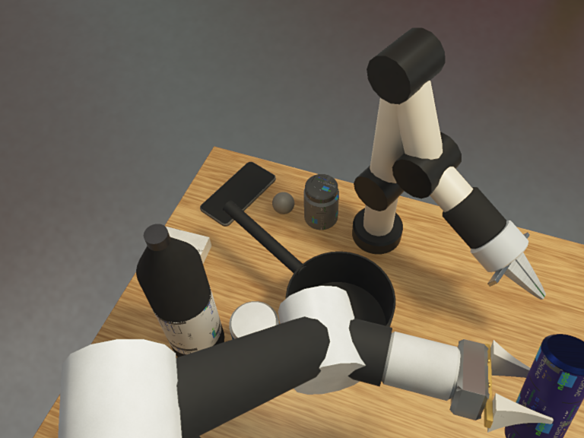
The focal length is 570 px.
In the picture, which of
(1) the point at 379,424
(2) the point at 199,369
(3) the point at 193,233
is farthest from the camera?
(3) the point at 193,233

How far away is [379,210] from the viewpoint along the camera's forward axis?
3.032ft

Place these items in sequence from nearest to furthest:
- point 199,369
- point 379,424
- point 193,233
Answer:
point 199,369, point 379,424, point 193,233

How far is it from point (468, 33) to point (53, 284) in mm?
1980

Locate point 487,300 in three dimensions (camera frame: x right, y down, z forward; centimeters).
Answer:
(33.5, 14.0, 96.9)

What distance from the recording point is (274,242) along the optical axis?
3.044ft

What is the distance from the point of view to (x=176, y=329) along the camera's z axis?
2.667ft

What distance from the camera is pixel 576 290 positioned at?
3.197ft

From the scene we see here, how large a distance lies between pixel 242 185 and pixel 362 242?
0.901ft

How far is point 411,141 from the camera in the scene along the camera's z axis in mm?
784

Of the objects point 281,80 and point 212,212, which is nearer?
point 212,212

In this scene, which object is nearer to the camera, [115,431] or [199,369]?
[115,431]

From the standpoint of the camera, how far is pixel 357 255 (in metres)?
0.92

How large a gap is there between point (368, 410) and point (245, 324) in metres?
0.23

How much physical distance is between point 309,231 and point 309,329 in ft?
1.69

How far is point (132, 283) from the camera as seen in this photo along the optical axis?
1.01 meters

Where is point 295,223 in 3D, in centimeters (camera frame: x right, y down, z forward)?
(0.7, 0.9, 107.8)

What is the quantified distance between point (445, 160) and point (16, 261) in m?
1.57

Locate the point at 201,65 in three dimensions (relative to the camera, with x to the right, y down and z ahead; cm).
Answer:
(-39.1, -66.2, 243.7)

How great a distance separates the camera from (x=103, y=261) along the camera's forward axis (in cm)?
186.2

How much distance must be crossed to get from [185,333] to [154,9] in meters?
2.25

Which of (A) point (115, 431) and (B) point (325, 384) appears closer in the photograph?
(A) point (115, 431)

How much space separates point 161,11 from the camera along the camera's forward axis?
8.794ft
